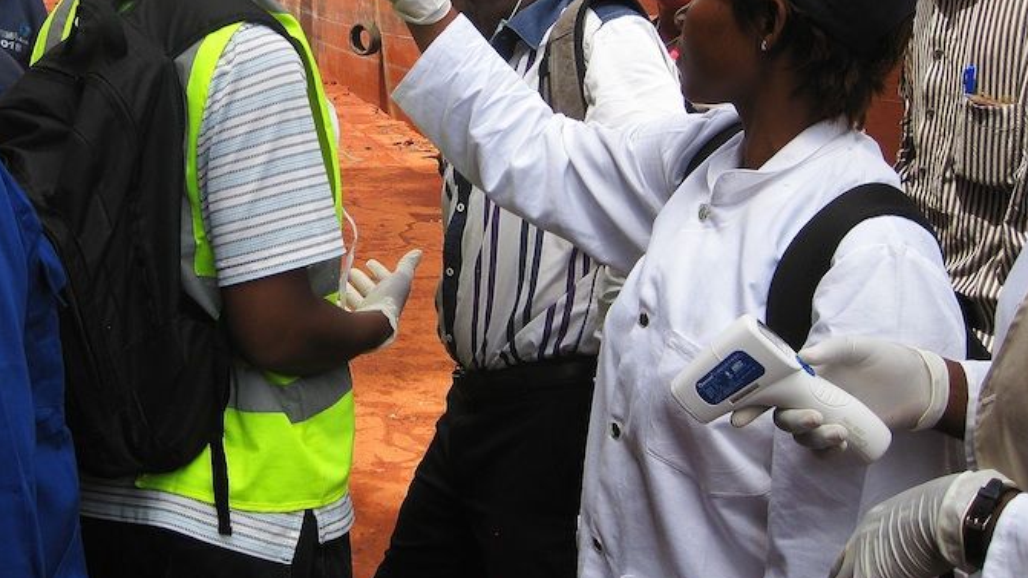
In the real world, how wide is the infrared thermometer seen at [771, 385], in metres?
Around 0.054 metres
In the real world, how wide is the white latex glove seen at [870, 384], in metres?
Around 0.088 metres
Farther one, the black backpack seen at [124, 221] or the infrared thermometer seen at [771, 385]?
The black backpack
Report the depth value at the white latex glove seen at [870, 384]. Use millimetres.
Around 1390 millimetres
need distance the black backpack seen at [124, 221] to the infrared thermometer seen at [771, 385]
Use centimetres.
Around 61.5 centimetres
